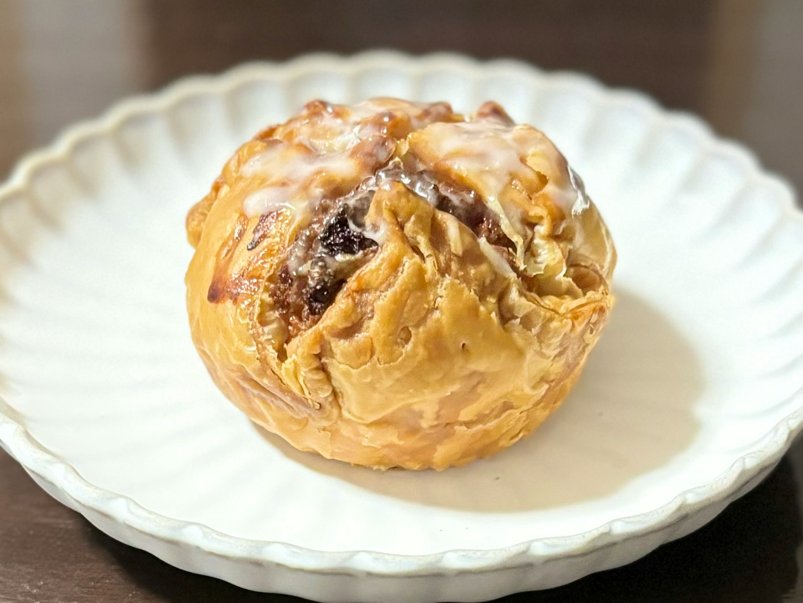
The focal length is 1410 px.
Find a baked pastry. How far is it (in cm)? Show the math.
Pixel: (398, 281)
Opposite edges: (186, 281), (607, 281)
Size in pixels = 607 − 186 = 421 px
Real size ≈ 8.2 cm
Depth = focal length × real size ÷ size in pixels = 1410 × 8.2 ÷ 421 = 27.5 cm
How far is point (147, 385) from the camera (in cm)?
30.5
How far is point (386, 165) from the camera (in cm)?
28.2
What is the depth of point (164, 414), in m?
0.30
